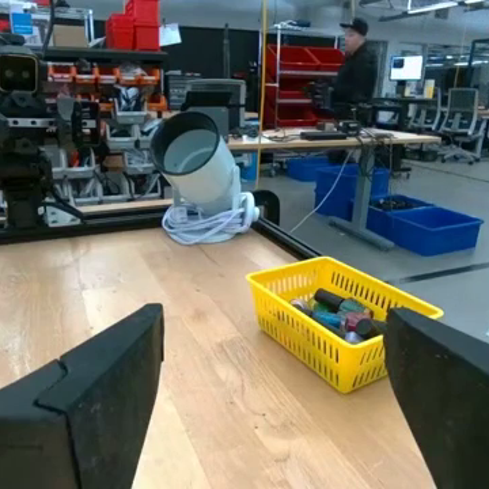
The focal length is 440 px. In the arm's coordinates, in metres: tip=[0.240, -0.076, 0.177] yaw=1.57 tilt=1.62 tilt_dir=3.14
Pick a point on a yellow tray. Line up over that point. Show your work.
Yellow tray: at (348, 364)
Where the gripper would land: below the picture
Offset right in the picture ≈ 0.084 m
Offset up in the picture ≈ 0.200 m
Picture right, in the arm's axes = (cos(yaw), sin(yaw)) = (cos(1.57), sin(1.57)) = (0.001, 1.000)
Picture up, in the arm's axes = (-sin(yaw), cos(yaw)) = (-1.000, 0.001)
Move = offset right · picture right + offset up · picture up = 0.084 · (0.001, 1.000) + 0.200 · (-1.000, 0.001) = (-0.200, 0.084) m
New position = tip + move = (0.240, -0.076) + (-0.200, 0.084) = (0.040, 0.008) m
Length of the move = √((-0.200)² + 0.084²) = 0.217 m
Lined up to begin with (within 0.02 m)? 0.217 ≥ 0.02, so no
